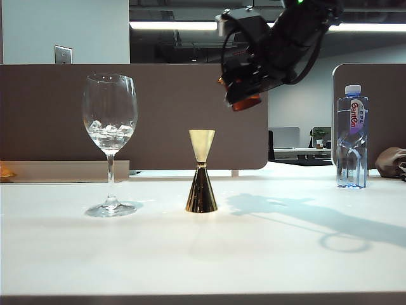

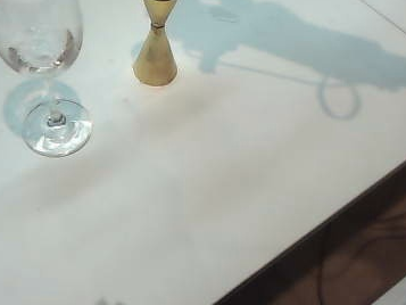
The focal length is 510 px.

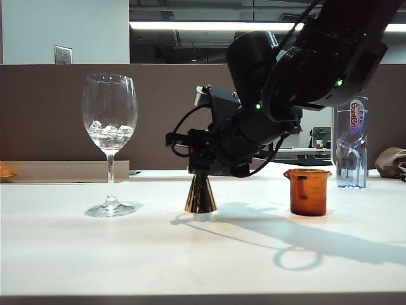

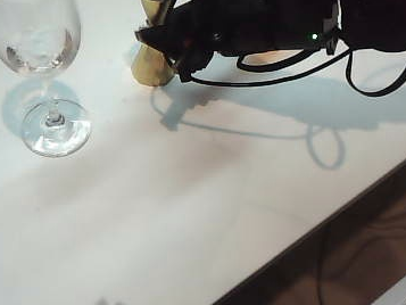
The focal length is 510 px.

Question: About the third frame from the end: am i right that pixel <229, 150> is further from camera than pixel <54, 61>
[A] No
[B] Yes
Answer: B

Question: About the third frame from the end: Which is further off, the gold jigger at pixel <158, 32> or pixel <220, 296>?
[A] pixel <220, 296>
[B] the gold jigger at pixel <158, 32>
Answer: B

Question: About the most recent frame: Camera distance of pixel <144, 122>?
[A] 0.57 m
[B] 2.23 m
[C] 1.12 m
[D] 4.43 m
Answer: A

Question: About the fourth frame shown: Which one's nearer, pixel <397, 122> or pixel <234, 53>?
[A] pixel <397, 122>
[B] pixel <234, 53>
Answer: B

